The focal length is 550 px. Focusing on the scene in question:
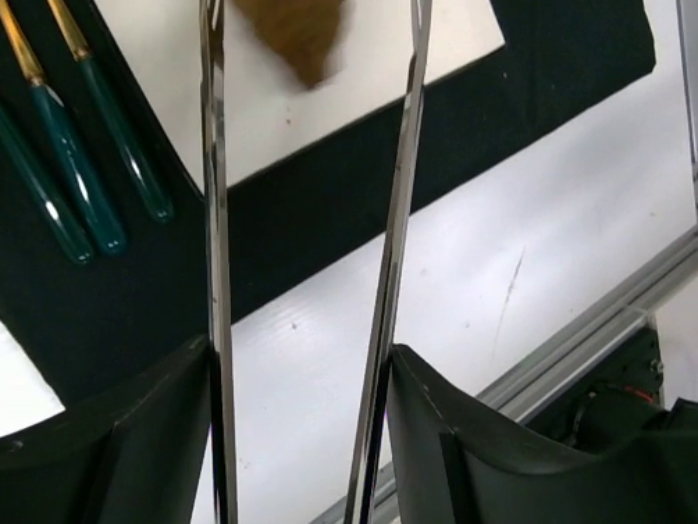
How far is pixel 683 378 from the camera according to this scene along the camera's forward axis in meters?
0.565

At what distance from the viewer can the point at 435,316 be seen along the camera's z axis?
0.389 meters

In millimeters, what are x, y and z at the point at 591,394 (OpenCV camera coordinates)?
(211, 115, 480)

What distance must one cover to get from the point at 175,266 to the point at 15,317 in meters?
0.078

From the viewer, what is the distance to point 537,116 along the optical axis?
0.386 m

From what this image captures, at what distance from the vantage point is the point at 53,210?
0.243 metres

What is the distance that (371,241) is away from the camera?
1.147ft

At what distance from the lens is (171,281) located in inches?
11.03

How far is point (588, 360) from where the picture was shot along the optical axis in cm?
47.8

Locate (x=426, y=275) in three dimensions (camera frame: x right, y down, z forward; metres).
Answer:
(0.052, 0.010, 0.378)

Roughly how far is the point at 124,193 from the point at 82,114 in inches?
1.56

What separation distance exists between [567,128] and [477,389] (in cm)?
20.8

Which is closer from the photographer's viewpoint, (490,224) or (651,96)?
(490,224)

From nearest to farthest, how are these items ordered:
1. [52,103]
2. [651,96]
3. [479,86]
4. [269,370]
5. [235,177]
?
[52,103] < [235,177] < [269,370] < [479,86] < [651,96]

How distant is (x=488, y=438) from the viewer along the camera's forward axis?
8.0cm

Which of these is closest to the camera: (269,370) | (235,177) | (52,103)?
(52,103)

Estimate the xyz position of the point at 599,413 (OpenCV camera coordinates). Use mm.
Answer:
(211, 128, 463)

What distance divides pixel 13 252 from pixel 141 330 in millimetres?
70

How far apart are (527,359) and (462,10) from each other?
0.881 feet

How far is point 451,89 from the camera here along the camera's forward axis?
1.142ft

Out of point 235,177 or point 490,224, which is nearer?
point 235,177

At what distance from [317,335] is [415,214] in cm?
10.2

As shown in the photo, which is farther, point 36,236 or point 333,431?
point 333,431
